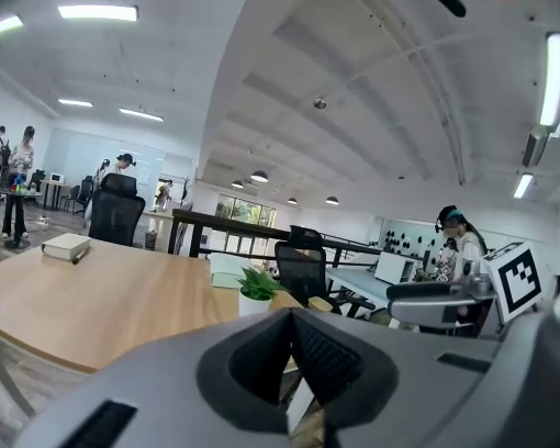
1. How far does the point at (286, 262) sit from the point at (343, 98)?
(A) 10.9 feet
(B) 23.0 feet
(A) 10.9 feet
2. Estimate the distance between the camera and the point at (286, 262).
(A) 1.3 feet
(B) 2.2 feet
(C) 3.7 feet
(C) 3.7 feet
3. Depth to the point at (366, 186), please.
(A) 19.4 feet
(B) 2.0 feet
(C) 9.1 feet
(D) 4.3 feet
(A) 19.4 feet
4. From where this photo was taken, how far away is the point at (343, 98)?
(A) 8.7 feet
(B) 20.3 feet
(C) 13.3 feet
(A) 8.7 feet
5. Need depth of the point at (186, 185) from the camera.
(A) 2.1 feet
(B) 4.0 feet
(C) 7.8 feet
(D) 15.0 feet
(D) 15.0 feet
